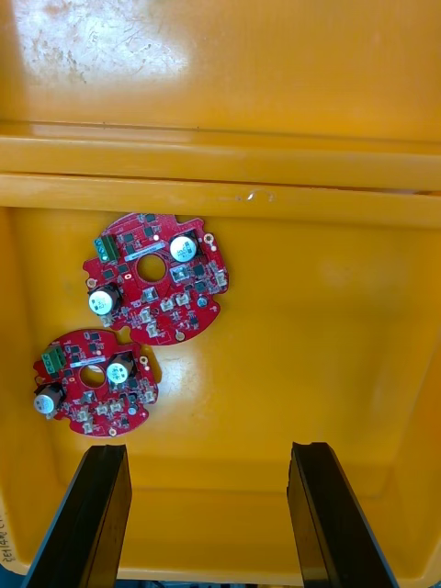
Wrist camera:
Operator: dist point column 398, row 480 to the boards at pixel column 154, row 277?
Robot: It comes to 0.262 metres.
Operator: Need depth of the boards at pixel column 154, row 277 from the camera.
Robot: 0.242 metres.
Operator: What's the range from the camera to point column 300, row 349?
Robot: Looks like 0.269 metres.
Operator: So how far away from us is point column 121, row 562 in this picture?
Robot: I'd say 0.277 metres.
